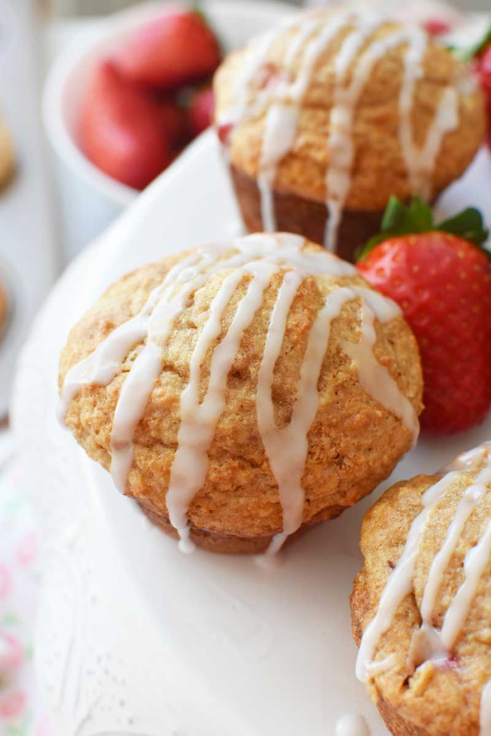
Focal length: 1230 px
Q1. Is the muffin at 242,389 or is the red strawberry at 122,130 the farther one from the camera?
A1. the red strawberry

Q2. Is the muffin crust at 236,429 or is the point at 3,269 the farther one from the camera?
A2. the point at 3,269

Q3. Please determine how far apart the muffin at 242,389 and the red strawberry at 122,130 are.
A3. 21.9 cm

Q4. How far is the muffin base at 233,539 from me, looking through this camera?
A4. 25.0 cm

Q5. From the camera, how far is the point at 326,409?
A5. 23.7 cm

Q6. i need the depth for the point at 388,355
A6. 24.7 cm

